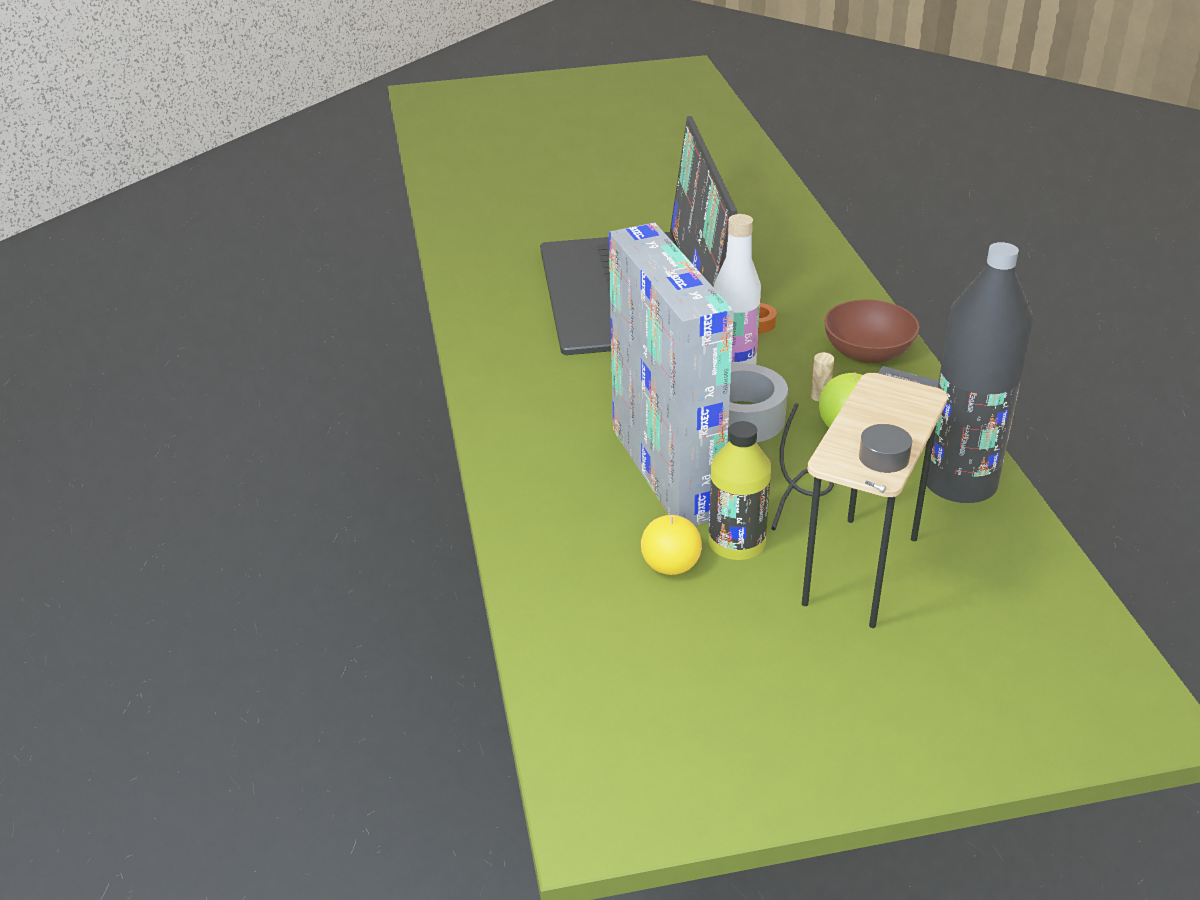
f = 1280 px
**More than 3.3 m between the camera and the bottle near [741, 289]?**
No

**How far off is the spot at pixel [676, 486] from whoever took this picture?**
1.45 m

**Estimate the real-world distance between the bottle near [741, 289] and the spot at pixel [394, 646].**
1.12 m

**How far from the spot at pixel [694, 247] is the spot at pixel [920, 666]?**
0.79 m

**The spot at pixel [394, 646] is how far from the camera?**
2.40 m

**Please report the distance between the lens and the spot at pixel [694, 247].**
1.87 m

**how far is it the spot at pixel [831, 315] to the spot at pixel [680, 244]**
0.30 m

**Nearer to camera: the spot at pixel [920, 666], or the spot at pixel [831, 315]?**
The spot at pixel [920, 666]

